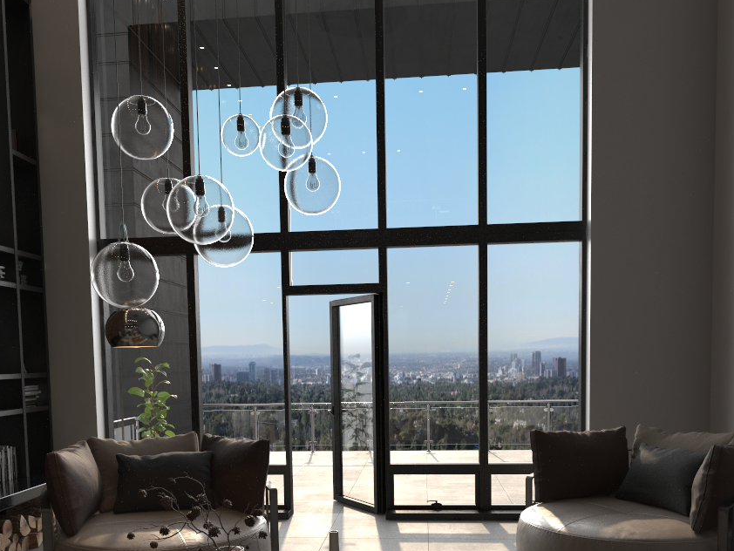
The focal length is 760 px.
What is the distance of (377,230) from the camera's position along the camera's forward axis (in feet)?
22.2

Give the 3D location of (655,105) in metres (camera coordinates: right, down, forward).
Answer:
(2.30, -1.32, 6.55)

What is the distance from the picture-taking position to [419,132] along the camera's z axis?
6945 millimetres

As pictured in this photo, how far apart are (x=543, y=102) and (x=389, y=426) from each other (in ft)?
9.98

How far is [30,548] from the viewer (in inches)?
215

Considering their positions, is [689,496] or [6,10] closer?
[689,496]

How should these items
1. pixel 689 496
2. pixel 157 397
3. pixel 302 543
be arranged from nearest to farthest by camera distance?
pixel 689 496
pixel 302 543
pixel 157 397

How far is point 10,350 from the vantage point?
625 cm

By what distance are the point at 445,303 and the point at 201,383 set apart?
7.56ft

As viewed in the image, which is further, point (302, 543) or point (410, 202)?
point (410, 202)

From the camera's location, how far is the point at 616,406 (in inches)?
248

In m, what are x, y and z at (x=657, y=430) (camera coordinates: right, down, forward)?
(2.04, 1.08, 5.31)

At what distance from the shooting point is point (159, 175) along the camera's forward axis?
7087 millimetres

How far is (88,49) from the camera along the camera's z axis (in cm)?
714

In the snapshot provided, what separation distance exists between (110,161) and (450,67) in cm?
311

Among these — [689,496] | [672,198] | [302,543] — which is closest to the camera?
[689,496]

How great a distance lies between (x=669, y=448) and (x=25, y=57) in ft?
20.1

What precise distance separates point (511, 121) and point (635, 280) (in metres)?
1.71

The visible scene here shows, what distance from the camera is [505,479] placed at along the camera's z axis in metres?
6.55

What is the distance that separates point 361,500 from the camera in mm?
6921

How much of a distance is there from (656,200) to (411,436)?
279 cm

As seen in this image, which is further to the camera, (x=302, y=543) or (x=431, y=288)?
(x=431, y=288)

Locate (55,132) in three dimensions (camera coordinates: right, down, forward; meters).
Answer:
(-2.72, -1.22, 6.91)
